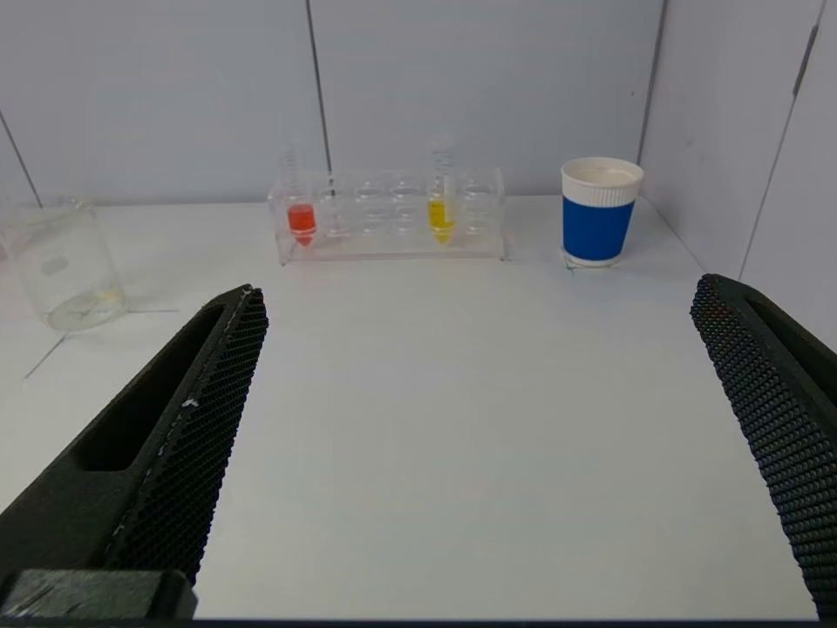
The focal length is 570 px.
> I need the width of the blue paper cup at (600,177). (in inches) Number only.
2.5
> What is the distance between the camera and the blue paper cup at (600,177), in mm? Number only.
567
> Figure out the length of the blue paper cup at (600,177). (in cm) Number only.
10.8
